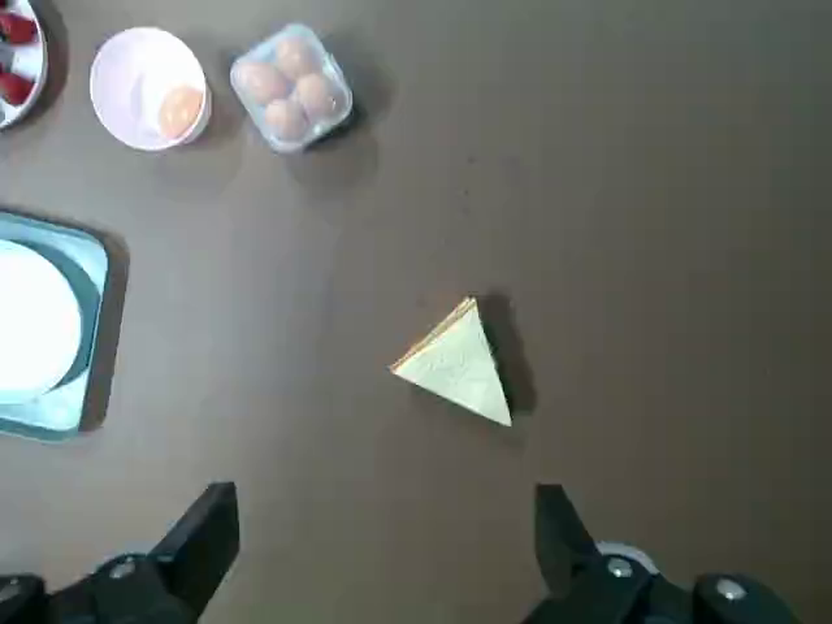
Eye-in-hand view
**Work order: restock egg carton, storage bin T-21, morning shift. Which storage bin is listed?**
Bin T-21

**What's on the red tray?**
The tray is light blue, not red, and it has a white round plate on it.

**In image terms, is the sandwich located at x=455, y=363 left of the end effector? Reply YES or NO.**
NO

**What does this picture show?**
Two black grippers are over a brown surface with a triangular sandwich, a carton of eggs, a pale cup with an egg in it, a plate on a blue tray, and part of a dish with red items.

